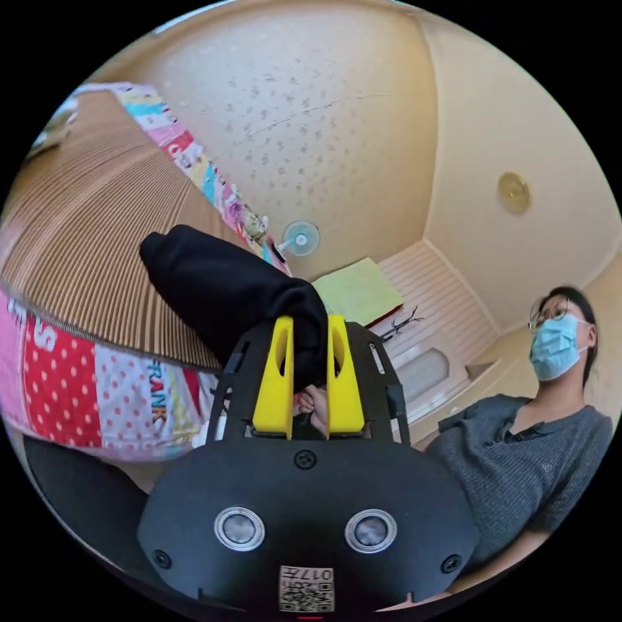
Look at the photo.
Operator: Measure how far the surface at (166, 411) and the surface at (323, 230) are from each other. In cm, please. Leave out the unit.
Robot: 251
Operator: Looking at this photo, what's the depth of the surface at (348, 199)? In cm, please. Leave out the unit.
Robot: 204
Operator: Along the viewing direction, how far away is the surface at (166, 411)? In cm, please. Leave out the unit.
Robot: 23
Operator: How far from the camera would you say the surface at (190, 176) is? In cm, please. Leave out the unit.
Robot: 68
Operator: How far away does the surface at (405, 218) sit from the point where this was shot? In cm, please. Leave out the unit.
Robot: 264
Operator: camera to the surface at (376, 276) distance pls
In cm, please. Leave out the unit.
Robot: 293
